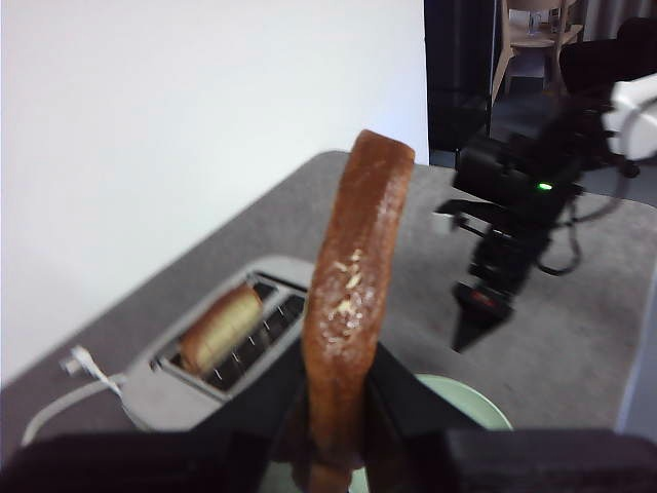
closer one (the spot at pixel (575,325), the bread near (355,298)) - The bread near (355,298)
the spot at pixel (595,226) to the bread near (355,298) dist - 34.9 inches
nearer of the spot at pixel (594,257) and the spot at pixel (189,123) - The spot at pixel (594,257)
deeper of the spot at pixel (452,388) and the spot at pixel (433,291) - The spot at pixel (433,291)
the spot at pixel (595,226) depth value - 33.3 inches
